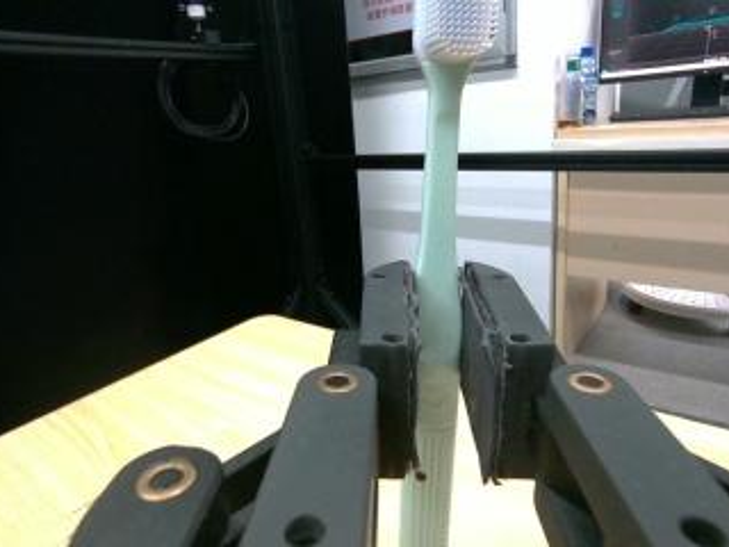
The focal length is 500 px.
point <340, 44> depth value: 1.5 meters
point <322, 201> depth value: 1.6 meters
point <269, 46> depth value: 1.4 meters
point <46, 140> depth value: 1.1 meters
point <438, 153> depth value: 0.1 meters
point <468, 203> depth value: 1.5 meters
